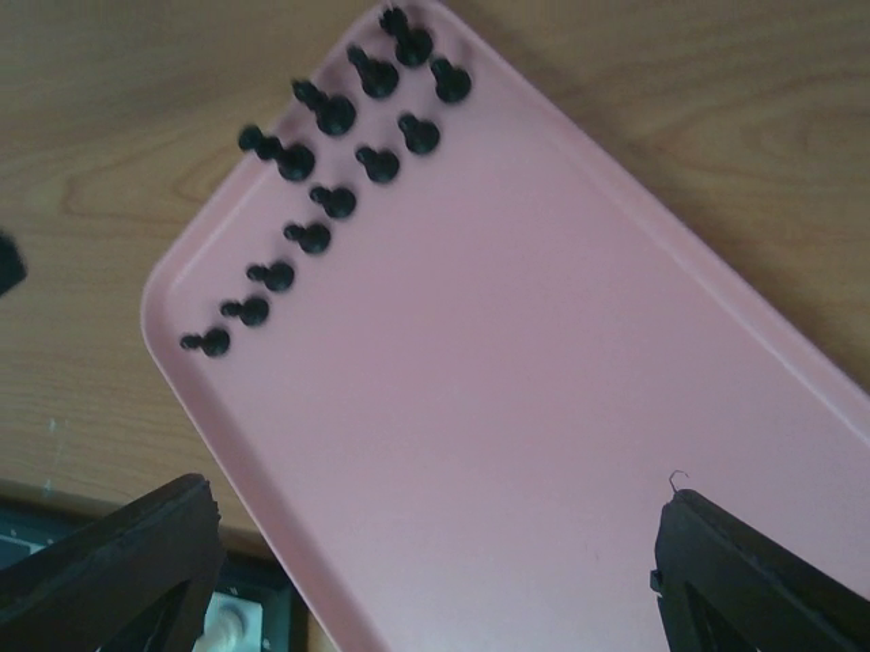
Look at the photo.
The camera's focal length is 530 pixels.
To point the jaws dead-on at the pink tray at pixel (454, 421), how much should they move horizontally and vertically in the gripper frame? 0.5 cm right; 6.4 cm down
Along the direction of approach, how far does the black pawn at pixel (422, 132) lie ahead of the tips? Around 17.0 cm
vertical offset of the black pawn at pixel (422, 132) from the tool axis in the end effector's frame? 4.7 cm up
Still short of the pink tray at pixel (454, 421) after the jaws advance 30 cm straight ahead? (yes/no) No
